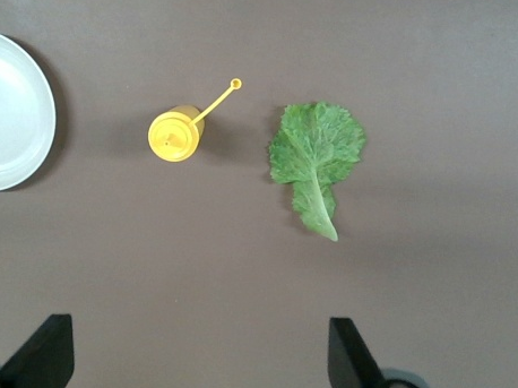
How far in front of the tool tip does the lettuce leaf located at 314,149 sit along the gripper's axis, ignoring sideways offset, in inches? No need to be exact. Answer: 15 in
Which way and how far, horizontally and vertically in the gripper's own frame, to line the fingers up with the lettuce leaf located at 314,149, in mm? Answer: Right 114 mm, up 39 mm
